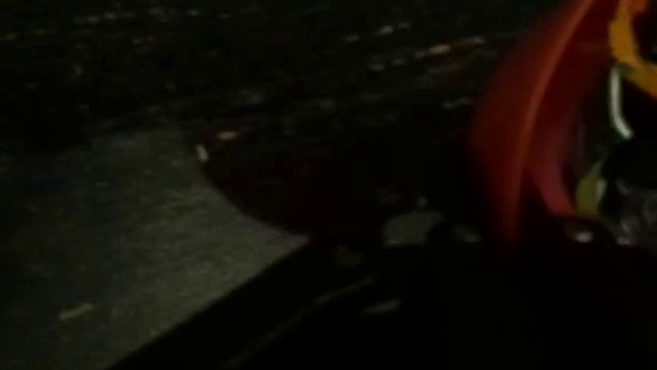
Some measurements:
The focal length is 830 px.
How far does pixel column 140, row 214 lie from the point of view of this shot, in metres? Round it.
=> 0.19 metres
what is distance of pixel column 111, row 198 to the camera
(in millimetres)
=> 188 millimetres
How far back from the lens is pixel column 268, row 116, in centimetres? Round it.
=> 20 centimetres
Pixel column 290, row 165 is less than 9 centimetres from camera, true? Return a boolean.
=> false
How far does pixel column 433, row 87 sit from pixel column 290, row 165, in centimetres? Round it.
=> 5 centimetres
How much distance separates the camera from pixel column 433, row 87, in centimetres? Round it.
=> 22 centimetres
